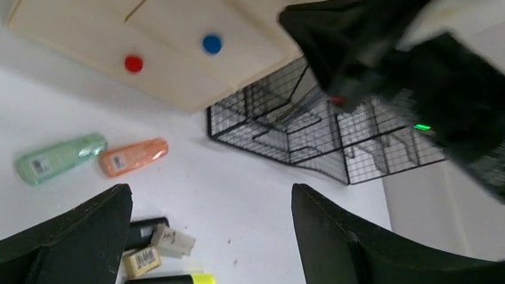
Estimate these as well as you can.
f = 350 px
Q1. If we moved the pale green bottle instead of the camera, which way sideways would it need to go to be horizontally centred in the photo?
A. right
B. left
A1. A.

Q2. I need the yellow cap at x=205, y=281 at the pale green bottle. Do I move it left or right in the picture?
A. right
B. left
A2. B.

Q3. To put the pale green bottle at the yellow cap at x=205, y=281, which way in the frame must it move? Select up or down.
A. down
B. up
A3. A.

Q4. Suppose the gripper extends 13 cm forward. Do the fingertips end up beyond the point level with the pale green bottle?
A. No
B. Yes
A4. B.

